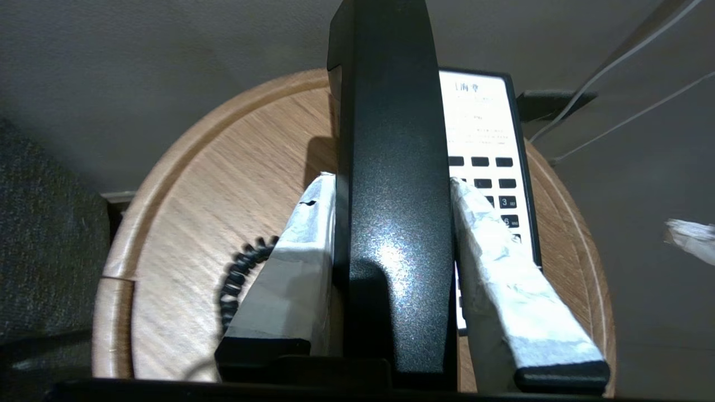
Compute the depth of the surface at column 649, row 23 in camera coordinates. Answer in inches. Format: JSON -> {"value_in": 18.5}
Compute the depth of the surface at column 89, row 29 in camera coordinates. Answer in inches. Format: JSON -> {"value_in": 12.9}
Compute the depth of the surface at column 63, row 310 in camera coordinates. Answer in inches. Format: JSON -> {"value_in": 18.6}
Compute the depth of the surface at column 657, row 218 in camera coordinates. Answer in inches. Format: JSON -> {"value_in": 32.9}
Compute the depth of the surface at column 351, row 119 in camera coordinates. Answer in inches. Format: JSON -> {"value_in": 4.2}
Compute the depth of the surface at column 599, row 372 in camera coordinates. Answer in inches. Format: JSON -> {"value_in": 2.4}
